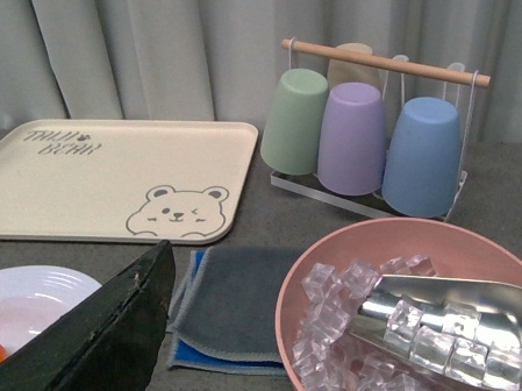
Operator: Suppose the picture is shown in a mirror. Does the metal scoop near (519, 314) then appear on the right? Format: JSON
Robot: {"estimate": "no"}
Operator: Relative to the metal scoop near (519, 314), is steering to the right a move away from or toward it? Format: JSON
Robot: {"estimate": "toward"}
